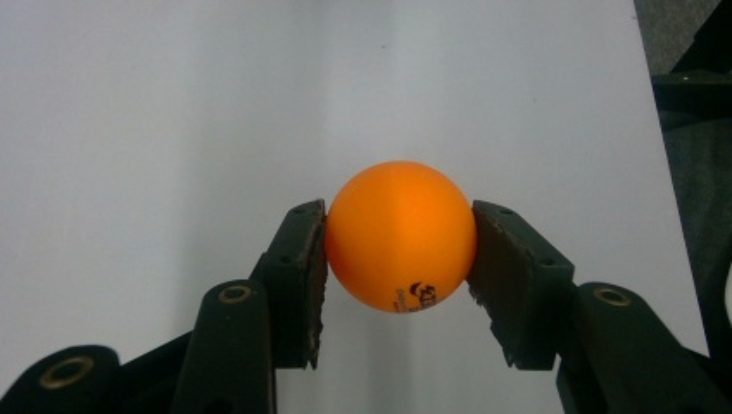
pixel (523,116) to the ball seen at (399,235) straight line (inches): 5
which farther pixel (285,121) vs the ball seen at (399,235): pixel (285,121)
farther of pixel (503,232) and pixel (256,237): pixel (256,237)
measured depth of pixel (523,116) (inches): 7
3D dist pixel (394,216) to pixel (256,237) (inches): 5
